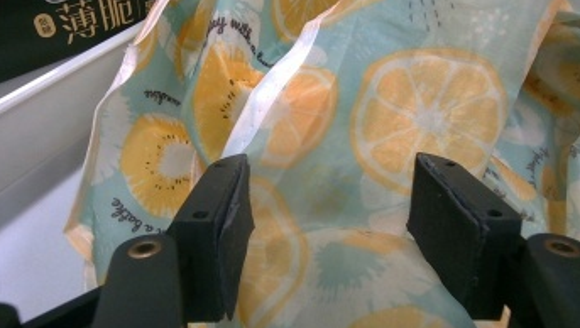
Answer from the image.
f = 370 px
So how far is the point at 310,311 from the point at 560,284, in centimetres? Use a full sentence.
Measured in 3D, the distance from the point at 310,311 to the point at 560,284 is 4.8 cm.
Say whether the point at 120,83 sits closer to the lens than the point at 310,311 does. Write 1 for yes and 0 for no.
0
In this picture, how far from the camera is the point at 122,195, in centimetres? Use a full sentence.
Seen from the camera, the point at 122,195 lies at a depth of 13.2 cm.
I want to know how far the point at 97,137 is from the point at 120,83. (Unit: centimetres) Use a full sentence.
The 3D distance between the point at 97,137 and the point at 120,83 comes to 2.2 cm.
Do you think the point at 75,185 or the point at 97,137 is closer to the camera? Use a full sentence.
Of the point at 75,185 and the point at 97,137, the one in front from the camera's view is the point at 97,137.
